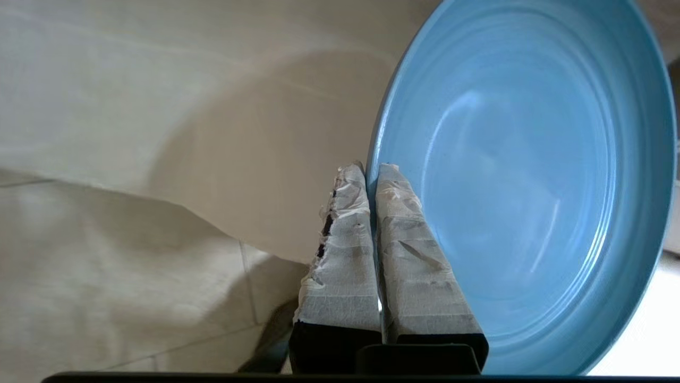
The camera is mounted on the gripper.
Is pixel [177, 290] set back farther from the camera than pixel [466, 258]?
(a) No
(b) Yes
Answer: b
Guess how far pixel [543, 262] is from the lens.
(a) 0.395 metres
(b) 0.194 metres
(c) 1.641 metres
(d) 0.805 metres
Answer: b
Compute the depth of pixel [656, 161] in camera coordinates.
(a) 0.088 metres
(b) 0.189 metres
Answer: b
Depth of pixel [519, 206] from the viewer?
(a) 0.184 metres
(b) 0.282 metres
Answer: a
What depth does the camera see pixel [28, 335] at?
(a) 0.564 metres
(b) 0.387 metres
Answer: a
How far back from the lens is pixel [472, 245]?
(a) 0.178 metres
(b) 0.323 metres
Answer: a
